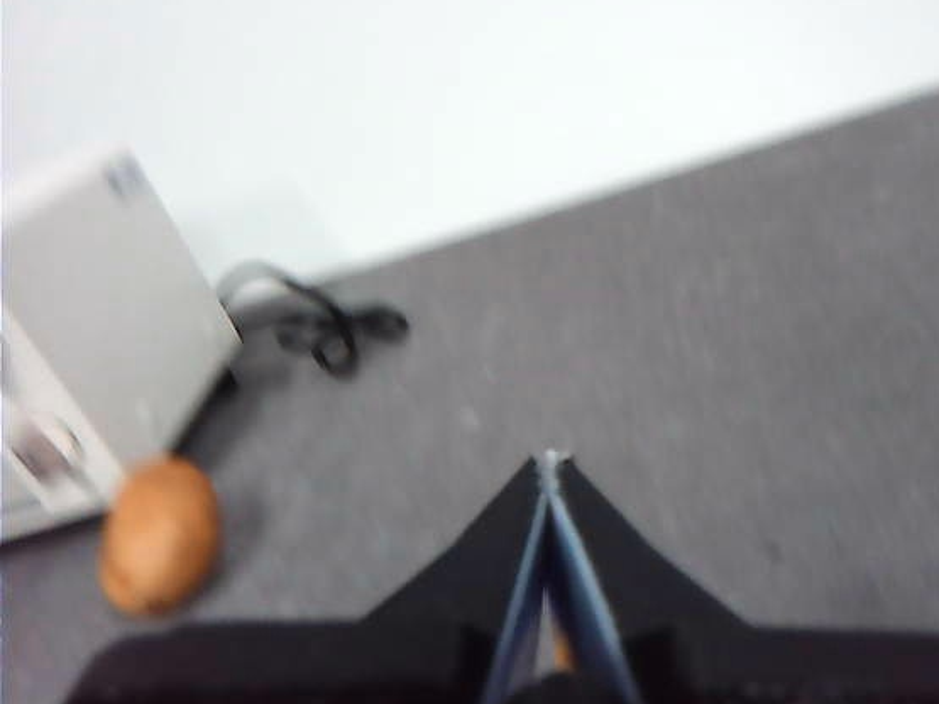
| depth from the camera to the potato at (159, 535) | 40 cm. |
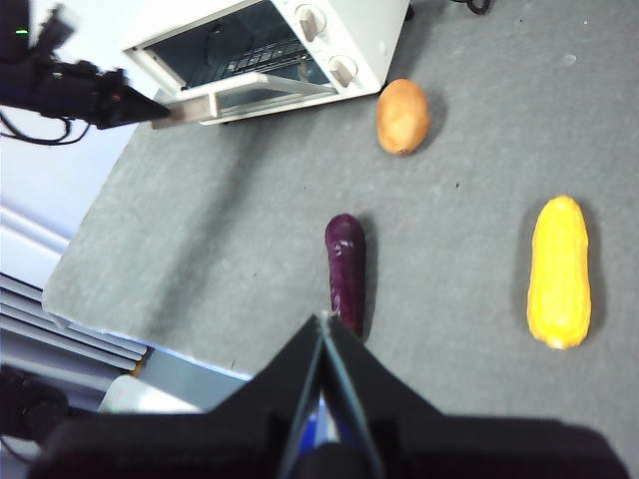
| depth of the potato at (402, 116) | 50 cm. |
